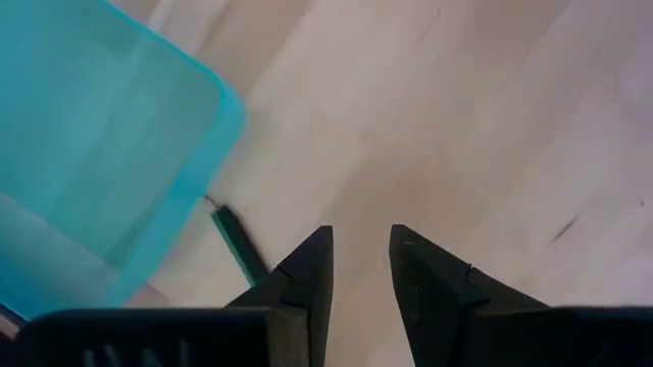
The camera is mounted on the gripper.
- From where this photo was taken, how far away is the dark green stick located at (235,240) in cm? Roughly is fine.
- Approximately 24 cm
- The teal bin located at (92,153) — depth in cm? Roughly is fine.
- Approximately 25 cm
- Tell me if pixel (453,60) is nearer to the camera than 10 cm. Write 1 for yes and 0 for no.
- 0
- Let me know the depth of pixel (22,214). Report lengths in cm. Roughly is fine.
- Approximately 26 cm
